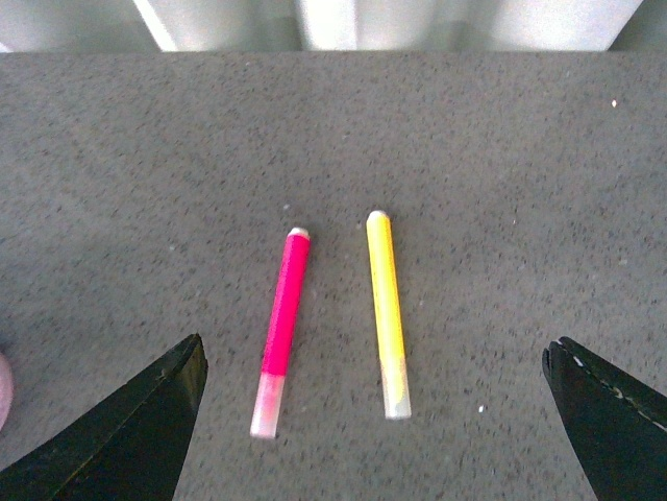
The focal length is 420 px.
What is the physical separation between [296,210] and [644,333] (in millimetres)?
242

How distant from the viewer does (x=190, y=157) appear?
32.4cm

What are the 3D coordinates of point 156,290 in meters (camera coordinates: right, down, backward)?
(-0.124, 0.025, -0.290)

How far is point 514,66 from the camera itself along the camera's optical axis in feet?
1.08

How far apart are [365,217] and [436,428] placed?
5.72 inches

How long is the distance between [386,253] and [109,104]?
0.27m

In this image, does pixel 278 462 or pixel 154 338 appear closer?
pixel 278 462

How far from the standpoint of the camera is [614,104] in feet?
1.03

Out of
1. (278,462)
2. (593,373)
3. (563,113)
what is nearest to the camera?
(593,373)

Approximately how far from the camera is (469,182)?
0.985 feet

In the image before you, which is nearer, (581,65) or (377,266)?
(377,266)

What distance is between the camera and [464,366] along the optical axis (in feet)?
0.85

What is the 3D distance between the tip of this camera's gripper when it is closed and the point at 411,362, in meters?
0.17

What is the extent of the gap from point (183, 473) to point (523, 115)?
1.127ft

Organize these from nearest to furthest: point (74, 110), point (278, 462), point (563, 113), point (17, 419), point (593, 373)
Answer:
point (593, 373) < point (278, 462) < point (17, 419) < point (563, 113) < point (74, 110)

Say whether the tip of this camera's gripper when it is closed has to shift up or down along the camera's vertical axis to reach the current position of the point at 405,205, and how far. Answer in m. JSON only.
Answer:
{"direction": "up", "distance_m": 0.059}

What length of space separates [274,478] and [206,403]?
62 mm

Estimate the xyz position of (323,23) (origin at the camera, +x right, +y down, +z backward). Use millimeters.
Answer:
(-8, -181, -321)

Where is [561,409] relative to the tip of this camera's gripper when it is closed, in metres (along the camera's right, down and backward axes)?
(0.043, 0.012, 0.007)

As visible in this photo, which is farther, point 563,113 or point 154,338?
point 563,113

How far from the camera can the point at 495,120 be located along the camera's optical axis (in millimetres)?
316

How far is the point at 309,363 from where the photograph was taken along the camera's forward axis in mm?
267

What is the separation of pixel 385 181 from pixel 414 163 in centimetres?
2.6

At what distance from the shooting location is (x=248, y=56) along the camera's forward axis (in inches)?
13.91

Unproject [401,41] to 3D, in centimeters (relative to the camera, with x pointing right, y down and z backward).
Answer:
(5.8, -18.3, -35.3)

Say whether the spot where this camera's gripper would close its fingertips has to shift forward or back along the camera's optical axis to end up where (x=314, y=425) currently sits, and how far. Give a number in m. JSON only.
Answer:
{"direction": "forward", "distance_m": 0.155}

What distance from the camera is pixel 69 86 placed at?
0.36 m
